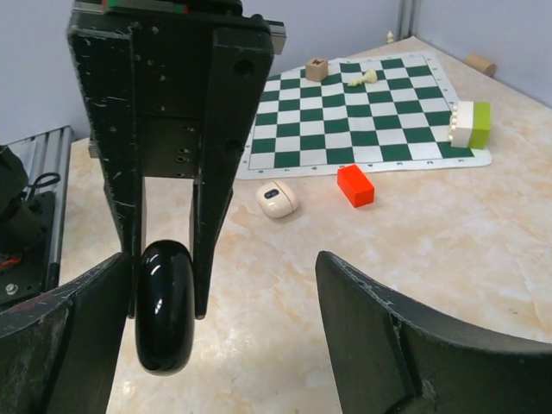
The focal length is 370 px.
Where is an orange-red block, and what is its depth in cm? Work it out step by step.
Pixel: (354, 185)
Edge pixels: (342, 167), (369, 204)
Apparent size = √((369 − 342)² + (204 − 167)²) = 46 px
Real size ≈ 5.5 cm
Depth = focal length × real size ÷ apparent size = 370 × 5.5 ÷ 46 = 44.2 cm
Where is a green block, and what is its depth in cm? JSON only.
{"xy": [482, 107], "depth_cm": 49.3}
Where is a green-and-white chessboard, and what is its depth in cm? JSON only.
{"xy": [329, 125], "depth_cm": 58.2}
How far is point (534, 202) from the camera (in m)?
0.414
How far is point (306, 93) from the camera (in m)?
0.659
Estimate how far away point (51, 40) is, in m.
0.635
